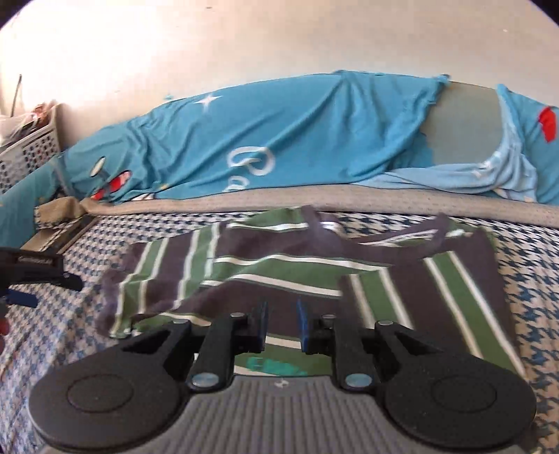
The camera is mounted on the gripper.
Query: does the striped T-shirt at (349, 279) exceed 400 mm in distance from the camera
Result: No
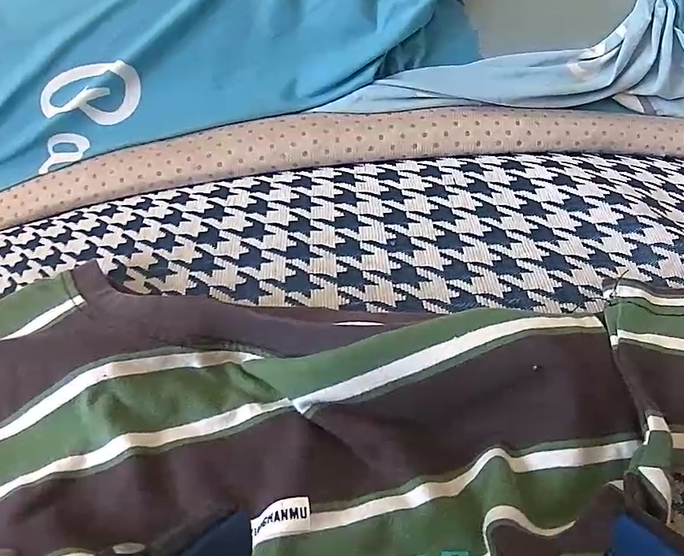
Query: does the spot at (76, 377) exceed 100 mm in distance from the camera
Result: Yes
